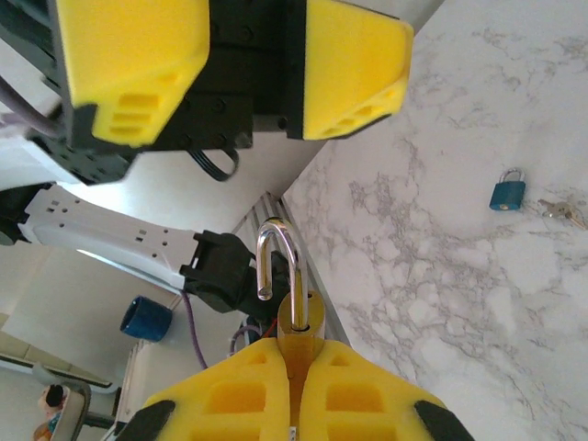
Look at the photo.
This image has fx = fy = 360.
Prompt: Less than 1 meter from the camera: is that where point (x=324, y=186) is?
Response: yes

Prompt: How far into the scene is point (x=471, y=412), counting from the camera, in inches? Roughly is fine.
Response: 10 inches

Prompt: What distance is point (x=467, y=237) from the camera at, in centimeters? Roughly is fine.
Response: 34 centimeters

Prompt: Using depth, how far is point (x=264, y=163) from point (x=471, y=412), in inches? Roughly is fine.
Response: 23 inches

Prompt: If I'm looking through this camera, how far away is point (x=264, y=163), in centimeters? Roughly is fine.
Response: 75 centimeters

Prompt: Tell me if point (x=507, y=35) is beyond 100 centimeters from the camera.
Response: no

